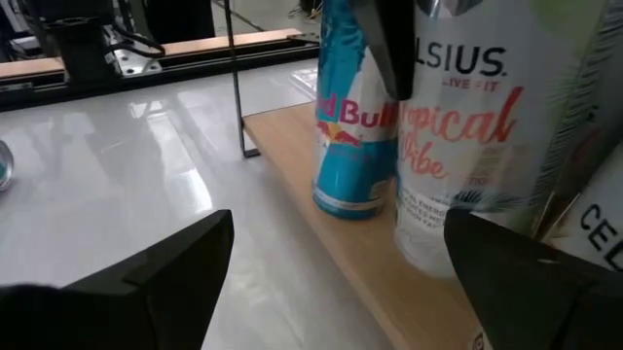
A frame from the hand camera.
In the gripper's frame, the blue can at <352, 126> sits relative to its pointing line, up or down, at 2.2cm up.
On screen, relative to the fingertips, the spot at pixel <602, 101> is higher.
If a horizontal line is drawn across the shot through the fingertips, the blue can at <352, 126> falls above it.
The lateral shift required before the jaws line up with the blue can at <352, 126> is 1.1cm right.
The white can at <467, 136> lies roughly 5.0cm from the fingertips.
